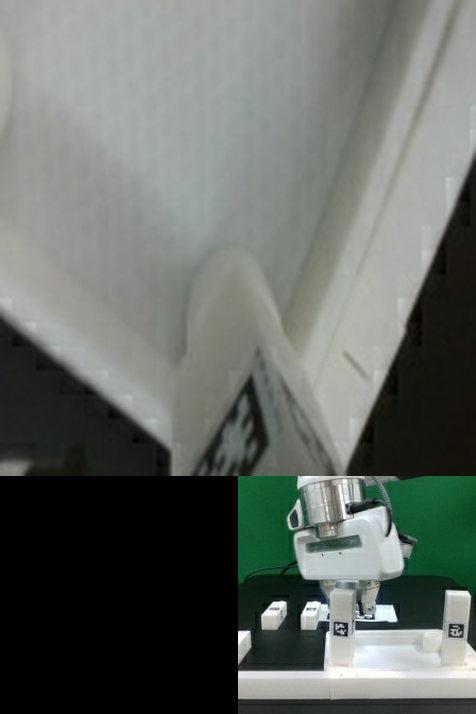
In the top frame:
Input: How much farther into the scene does the point at (158, 119) lie than the leg at (254, 432)? No need to be exact.
Output: 7 cm
Input: What's the z-distance of the panel at (188, 94) from the camera? No need to be exact.
Output: 17 cm
Input: which is deeper the point at (386, 444) or the point at (248, 293)
Output: the point at (386, 444)
Input: depth from camera for the point at (414, 438)
No need to be exact.
Output: 21 cm
Input: What's the depth of the point at (10, 344) in this frame? No need to be exact.
Output: 18 cm
Input: distance from camera to the point at (272, 103)? No need to be exact.
Output: 18 cm
Input: Can you tell how far the point at (402, 170) is from the camera? No need to be exact.
Output: 16 cm
